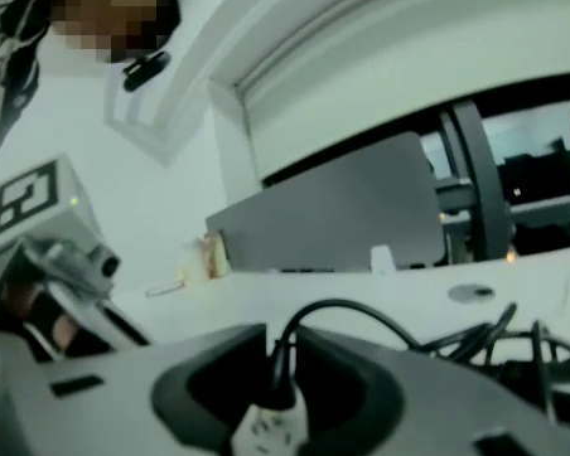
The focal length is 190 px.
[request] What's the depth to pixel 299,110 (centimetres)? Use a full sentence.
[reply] From the viewpoint of this photo, pixel 299,110 is 76.8 centimetres away.
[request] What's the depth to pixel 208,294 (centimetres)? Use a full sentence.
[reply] From the viewpoint of this photo, pixel 208,294 is 47.1 centimetres away.
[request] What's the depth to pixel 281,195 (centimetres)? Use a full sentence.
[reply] From the viewpoint of this photo, pixel 281,195 is 50.3 centimetres away.
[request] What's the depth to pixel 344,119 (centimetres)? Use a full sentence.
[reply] From the viewpoint of this photo, pixel 344,119 is 64.5 centimetres away.
